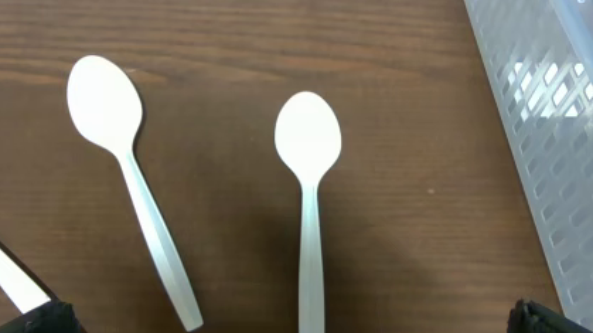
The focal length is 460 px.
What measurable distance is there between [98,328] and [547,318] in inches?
7.16

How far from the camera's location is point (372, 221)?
9.33 inches

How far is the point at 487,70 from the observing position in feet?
0.98

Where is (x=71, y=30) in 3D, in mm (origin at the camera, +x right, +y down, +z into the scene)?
(-150, -91, 301)

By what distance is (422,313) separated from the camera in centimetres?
21.3

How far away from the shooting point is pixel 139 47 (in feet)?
0.97

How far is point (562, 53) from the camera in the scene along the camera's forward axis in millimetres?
206

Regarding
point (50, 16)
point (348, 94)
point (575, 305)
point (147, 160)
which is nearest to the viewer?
point (575, 305)

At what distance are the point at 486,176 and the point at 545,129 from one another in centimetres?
4.2

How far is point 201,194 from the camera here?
0.24 meters

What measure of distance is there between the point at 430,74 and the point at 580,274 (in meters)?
0.15

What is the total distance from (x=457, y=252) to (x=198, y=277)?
127 mm

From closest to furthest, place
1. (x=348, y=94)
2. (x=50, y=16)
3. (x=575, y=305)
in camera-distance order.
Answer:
(x=575, y=305) < (x=348, y=94) < (x=50, y=16)

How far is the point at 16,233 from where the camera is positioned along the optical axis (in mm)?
222

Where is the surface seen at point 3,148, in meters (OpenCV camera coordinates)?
(-0.162, -0.010, 0.248)

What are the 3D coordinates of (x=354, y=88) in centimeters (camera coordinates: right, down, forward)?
(3.6, -4.8, 28.6)

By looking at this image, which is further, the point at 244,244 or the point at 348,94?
the point at 348,94

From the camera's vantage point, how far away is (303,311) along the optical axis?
0.21 meters

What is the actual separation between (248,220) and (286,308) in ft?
0.16

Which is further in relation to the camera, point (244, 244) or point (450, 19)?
point (450, 19)

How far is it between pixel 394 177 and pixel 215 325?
0.12m

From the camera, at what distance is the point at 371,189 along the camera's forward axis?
9.75 inches
